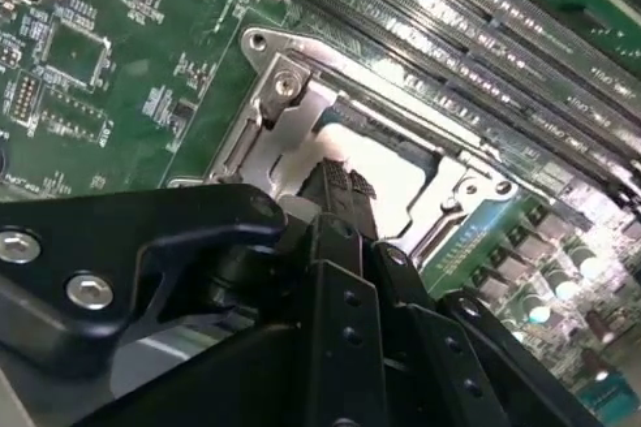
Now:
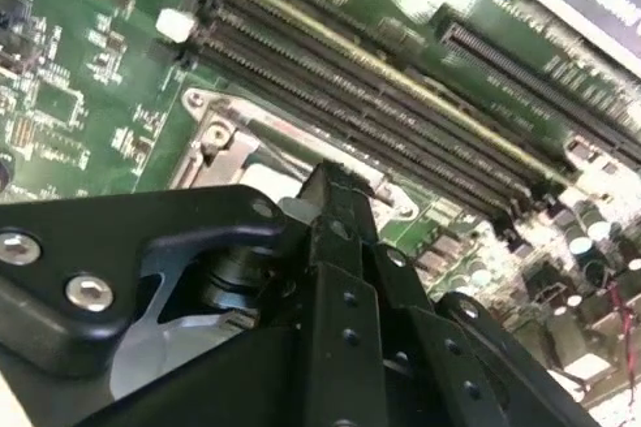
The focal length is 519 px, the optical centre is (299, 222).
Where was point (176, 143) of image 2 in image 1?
[226, 105]
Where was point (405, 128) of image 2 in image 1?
[514, 71]
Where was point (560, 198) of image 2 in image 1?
out of view
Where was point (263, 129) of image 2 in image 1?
[341, 79]
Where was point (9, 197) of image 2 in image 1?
[2, 190]
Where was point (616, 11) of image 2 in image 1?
out of view
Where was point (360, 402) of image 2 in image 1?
on the gripper
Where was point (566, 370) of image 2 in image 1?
out of view
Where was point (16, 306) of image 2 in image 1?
on the gripper
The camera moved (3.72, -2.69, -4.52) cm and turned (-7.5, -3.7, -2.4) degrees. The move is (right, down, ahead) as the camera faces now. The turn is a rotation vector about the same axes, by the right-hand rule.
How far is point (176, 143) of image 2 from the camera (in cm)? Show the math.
In image 1: (226, 105)
Lens distortion: small
Corrected for the turn = (226, 105) rotated by (7.5, 3.7, 2.4) degrees = (264, 30)
Disparity in y = 30 − 143 = -113 px
Pixels from centre = 30 − 222 = -192 px
Depth = (focal length × move down − pixels from centre × move ahead) ÷ disparity = (519 × (-2.69) − (-192) × (-4.52)) ÷ (-113) = (-1396.11 − 867.84) ÷ (-113) = -2263.95 ÷ (-113) = 20.0 cm
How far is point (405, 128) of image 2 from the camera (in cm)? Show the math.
In image 1: (514, 71)
Lens distortion: small
Corrected for the turn = (514, 71) rotated by (7.5, 3.7, 2.4) degrees = (574, -1)
Disparity in x = 574 − 405 = 169 px
Pixels from centre = 574 − 299 = 275 px
Depth = (focal length × move right − pixels from centre × move ahead) ÷ disparity = (519 × 3.72 − 275 × (-4.52)) ÷ 169 = (1930.68 − (-1243)) ÷ 169 = 3173.68 ÷ 169 = 18.8 cm
